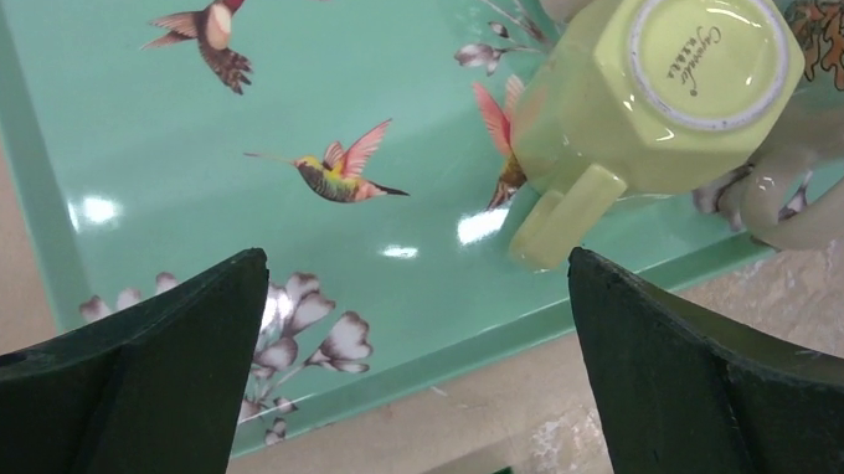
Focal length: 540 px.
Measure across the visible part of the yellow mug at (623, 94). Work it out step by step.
Actual size ≈ 7.0 cm
Edges: (579, 12), (678, 193)
Size in the image = √((678 − 579)² + (193 − 12)²) = 206 px
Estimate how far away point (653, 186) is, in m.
0.183
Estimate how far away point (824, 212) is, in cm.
19.6
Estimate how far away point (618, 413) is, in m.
0.107
